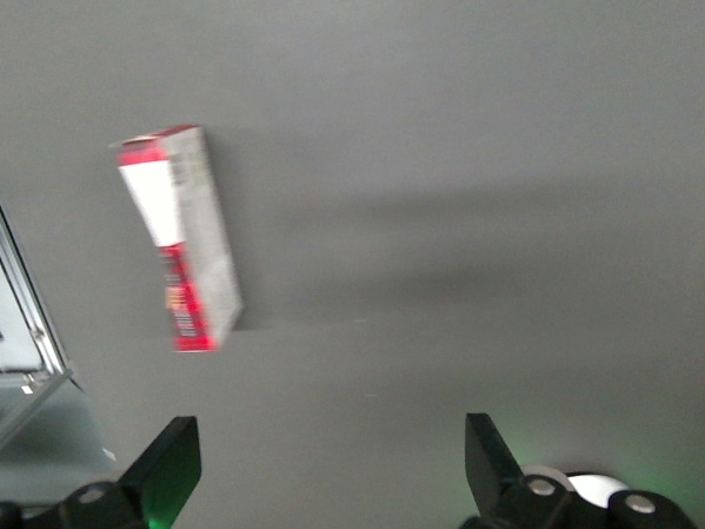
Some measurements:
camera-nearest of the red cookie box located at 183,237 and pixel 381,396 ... red cookie box located at 183,237
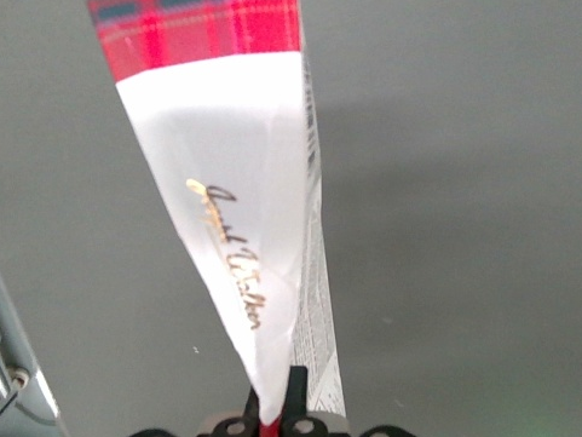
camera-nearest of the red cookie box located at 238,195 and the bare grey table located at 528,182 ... red cookie box
